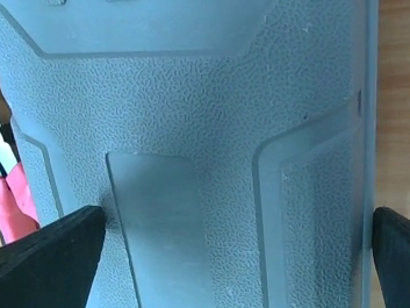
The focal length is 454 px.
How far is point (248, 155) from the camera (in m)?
0.119
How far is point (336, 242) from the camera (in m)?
0.122
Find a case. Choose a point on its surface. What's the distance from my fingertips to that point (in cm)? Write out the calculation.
Where the fingertips would meet: pixel (235, 220), depth ~ 14.9 cm
Case: pixel (189, 141), depth ~ 12.4 cm
Forward = object depth - fingertip depth = 12.4 - 14.9 = -2.5 cm
Right of the fingertips ~ -1.2 cm
Down from the fingertips ~ -2.5 cm
Total distance = sqrt(forward**2 + right**2 + down**2) = sqrt((-2.5)**2 + (-1.2)**2 + (-2.5)**2) = 3.7 cm
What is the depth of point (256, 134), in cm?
11.6
